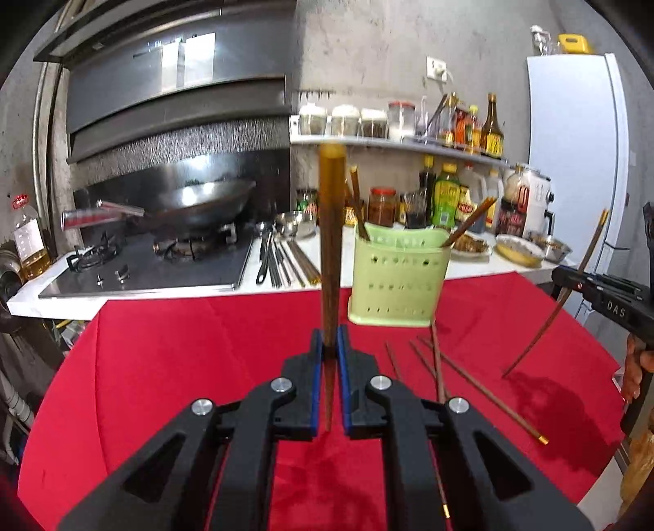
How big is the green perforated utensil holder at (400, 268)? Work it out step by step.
Actual span: about 15.4 cm
Edges: (395, 326), (403, 230)
Span in the image = sqrt((403 - 395)^2 + (326 - 230)^2) = 96 px
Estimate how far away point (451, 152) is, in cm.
67.4
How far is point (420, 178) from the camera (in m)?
0.810
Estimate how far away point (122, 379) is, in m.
0.239
